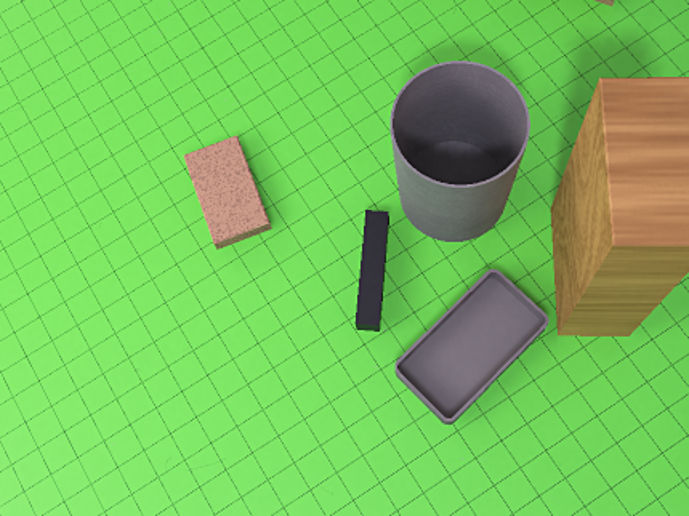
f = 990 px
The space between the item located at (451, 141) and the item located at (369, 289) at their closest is 0.9 cm.
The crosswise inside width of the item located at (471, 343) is 3.9 cm.
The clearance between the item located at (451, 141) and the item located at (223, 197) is 7.4 cm.
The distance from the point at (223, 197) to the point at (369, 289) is 9.9 cm.
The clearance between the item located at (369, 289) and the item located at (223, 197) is 5.3 cm.
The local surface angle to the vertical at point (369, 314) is 90°.
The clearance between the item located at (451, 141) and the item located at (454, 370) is 2.2 cm.
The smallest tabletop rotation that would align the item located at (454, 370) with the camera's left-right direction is 44°.
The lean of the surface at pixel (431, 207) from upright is 2°.
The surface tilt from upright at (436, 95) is 2°.
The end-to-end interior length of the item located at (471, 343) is 7.5 cm.
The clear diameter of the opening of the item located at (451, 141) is 6.4 cm.
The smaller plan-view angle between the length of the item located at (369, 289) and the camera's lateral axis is 85°.
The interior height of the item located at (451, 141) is 9.0 cm.
